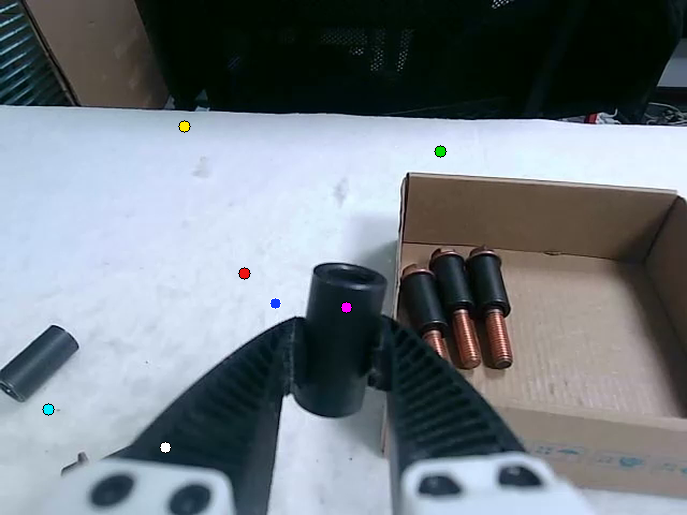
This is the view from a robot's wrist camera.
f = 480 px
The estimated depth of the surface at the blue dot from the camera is 27 centimeters.
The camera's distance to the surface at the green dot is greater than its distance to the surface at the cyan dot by 17 centimeters.
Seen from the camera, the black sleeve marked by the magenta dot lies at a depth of 12 centimeters.
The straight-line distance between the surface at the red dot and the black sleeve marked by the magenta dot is 17 centimeters.
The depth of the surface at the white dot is 8 centimeters.
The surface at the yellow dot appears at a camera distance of 42 centimeters.
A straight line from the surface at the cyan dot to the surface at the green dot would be 31 centimeters long.
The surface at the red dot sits 28 centimeters from the camera.
